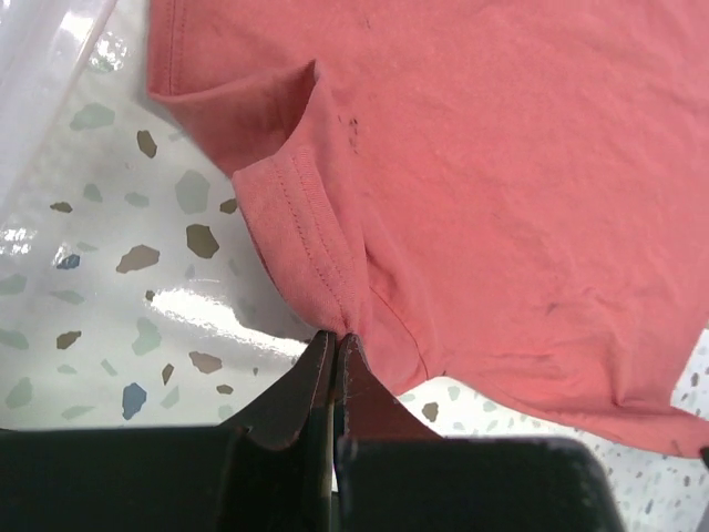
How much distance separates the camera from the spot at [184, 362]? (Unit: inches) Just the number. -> 10.0
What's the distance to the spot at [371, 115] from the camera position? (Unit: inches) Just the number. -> 10.8
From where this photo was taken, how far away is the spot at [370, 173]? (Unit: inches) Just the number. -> 11.1
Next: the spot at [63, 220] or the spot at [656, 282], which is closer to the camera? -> spot at [63, 220]
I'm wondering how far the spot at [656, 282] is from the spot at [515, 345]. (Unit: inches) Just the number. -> 8.1
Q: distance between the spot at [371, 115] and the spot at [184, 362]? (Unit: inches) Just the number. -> 7.5
